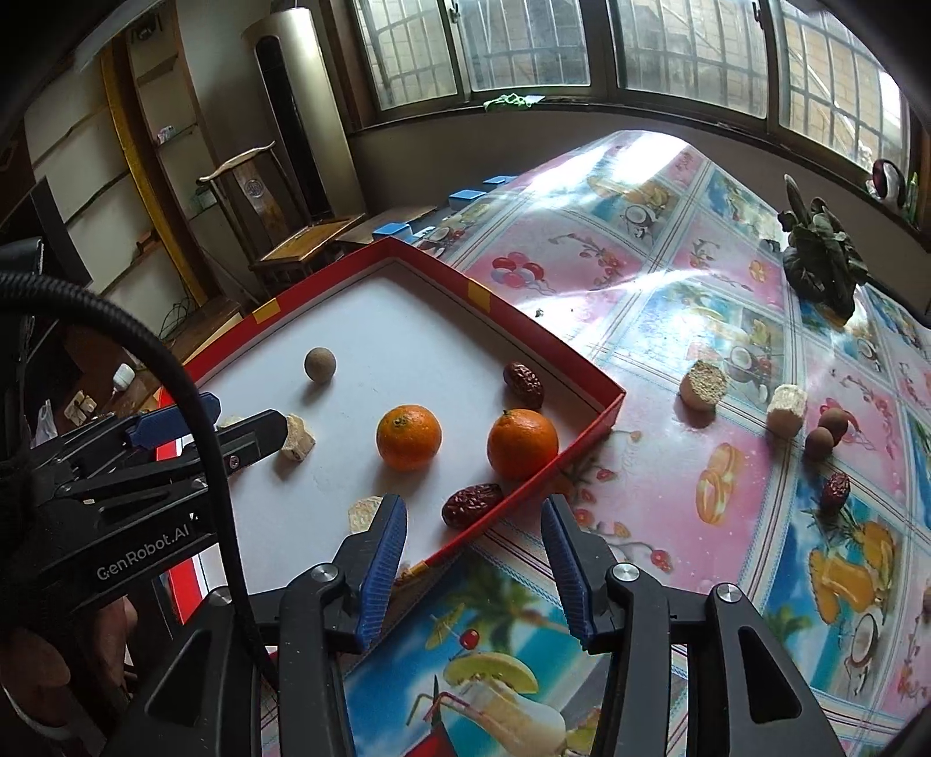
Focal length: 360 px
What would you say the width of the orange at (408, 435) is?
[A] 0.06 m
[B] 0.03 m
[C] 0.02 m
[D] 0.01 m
B
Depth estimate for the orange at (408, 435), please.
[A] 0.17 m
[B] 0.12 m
A
